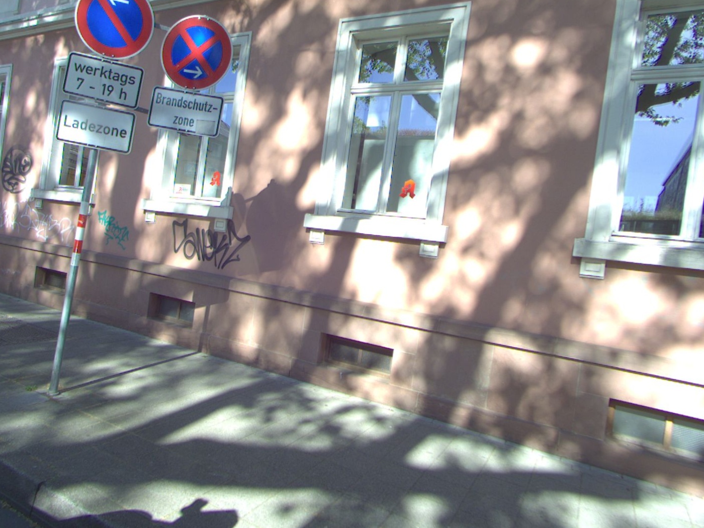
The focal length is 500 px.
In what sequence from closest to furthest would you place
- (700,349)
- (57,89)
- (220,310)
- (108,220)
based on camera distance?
1. (57,89)
2. (700,349)
3. (220,310)
4. (108,220)

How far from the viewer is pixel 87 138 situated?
3.67 m

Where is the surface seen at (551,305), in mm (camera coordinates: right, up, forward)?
(1604, -326, 4186)

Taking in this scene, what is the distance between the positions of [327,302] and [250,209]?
4.75 ft

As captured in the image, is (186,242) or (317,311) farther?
(186,242)

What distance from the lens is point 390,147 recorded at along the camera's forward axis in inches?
197

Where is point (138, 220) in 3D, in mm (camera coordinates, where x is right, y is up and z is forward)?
(-2803, 559, 6294)

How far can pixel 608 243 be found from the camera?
13.2 feet

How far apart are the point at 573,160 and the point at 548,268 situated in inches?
33.9

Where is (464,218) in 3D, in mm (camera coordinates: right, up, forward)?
(988, 384, 4518)

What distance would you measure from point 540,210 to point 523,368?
126 centimetres

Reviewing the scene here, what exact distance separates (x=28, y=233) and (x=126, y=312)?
265 centimetres

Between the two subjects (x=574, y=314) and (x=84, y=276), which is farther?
(x=84, y=276)

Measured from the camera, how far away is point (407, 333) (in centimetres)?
457

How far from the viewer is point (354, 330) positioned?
15.7 ft

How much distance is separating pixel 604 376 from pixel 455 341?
3.68 ft

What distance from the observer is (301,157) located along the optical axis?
5261 millimetres

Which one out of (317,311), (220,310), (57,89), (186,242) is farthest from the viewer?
(186,242)

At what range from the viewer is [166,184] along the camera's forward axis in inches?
246

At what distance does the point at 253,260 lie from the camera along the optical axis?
5.46 m

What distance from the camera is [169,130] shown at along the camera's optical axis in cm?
379

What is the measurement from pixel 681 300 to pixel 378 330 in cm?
233
